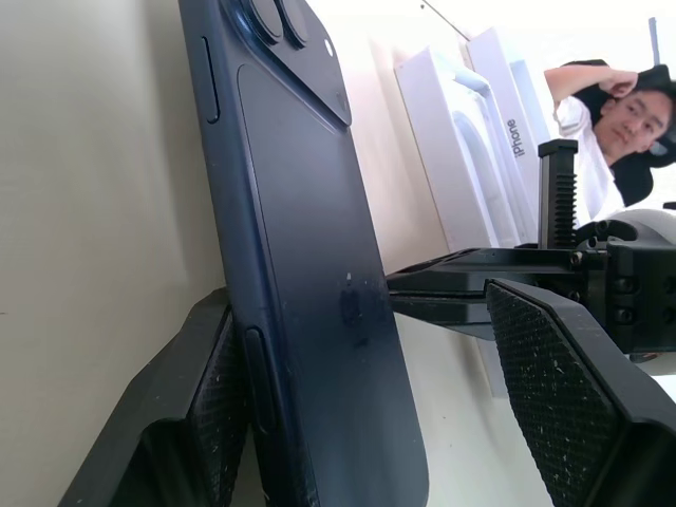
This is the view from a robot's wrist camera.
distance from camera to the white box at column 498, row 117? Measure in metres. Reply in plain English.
The white box at column 498, row 117 appears at a camera distance of 0.320 metres.
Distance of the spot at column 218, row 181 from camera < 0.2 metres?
Yes
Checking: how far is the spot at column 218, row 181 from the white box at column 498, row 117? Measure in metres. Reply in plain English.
The white box at column 498, row 117 lies at a distance from the spot at column 218, row 181 of about 0.293 metres.
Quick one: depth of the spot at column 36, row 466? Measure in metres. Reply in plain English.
Relative to the camera, the spot at column 36, row 466 sits at a depth of 0.065 metres.
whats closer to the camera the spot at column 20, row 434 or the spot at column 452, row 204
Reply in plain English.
Between the spot at column 20, row 434 and the spot at column 452, row 204, the one closer to the camera is the spot at column 20, row 434.
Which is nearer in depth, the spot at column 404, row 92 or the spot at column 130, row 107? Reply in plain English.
Between the spot at column 404, row 92 and the spot at column 130, row 107, the one more in the foreground is the spot at column 130, row 107.
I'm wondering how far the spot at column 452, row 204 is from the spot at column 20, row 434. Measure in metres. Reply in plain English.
The distance of the spot at column 20, row 434 from the spot at column 452, row 204 is about 0.205 metres.
